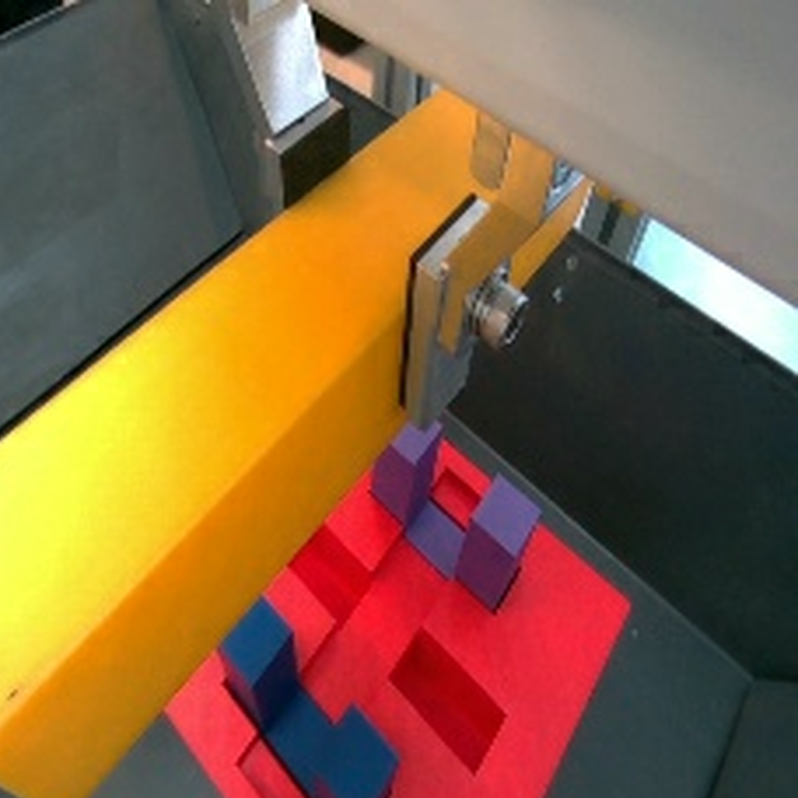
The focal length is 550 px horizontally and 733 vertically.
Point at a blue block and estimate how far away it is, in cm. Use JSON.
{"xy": [358, 775], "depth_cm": 25.1}
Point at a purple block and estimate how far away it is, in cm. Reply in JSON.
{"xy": [404, 474], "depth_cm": 34.1}
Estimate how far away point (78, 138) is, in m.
0.502
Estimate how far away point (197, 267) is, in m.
0.566
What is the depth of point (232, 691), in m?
0.327
